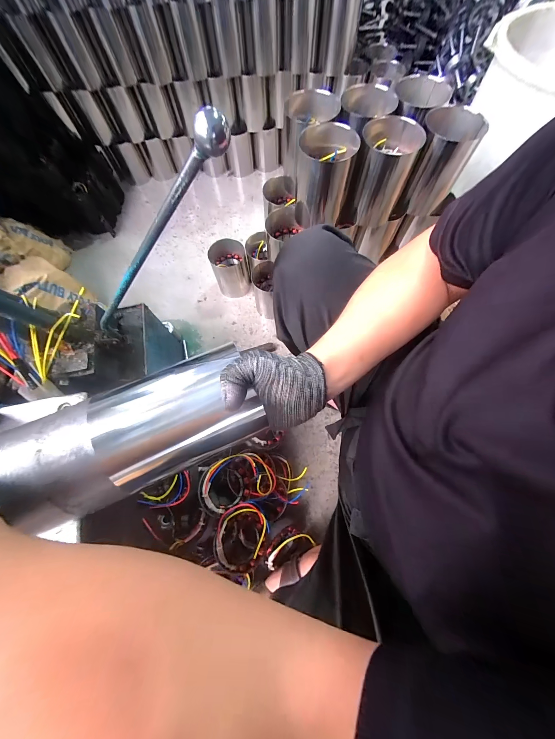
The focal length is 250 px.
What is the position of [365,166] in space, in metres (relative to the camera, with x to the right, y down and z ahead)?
(0.181, -0.415, 0.514)

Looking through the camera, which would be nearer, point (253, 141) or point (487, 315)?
point (487, 315)

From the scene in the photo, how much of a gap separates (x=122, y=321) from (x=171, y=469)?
1.621 feet

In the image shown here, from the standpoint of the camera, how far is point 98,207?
989mm

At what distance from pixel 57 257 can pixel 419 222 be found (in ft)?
3.986

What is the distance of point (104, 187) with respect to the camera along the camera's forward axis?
1.000 m

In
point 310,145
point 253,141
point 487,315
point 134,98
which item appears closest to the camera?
point 487,315

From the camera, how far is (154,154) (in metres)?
1.067

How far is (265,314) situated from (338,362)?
2.192 feet

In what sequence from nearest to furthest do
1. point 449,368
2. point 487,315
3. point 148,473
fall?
point 487,315, point 449,368, point 148,473

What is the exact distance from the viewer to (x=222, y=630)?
0.345 ft

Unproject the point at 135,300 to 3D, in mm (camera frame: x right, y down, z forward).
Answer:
(-525, -253, 927)

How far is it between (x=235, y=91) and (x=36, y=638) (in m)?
1.382

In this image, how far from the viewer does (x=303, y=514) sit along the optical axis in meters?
0.697

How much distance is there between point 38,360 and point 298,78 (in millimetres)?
1146

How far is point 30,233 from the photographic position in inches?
35.57

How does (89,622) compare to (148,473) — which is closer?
(89,622)

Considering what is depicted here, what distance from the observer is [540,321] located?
0.159 meters

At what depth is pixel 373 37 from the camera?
1.020 m

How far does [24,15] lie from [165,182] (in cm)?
50.5

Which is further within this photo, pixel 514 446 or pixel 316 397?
pixel 316 397

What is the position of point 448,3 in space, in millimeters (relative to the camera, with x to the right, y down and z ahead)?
(648, -1389, 953)

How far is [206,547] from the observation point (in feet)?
1.991
